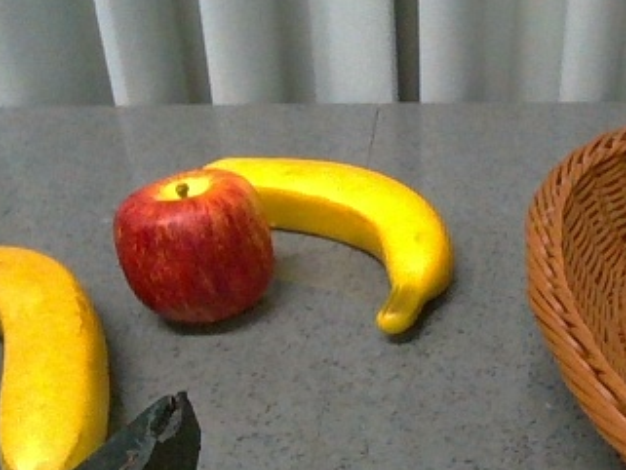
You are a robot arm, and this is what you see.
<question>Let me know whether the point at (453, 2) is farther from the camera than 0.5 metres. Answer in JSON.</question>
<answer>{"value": true}</answer>
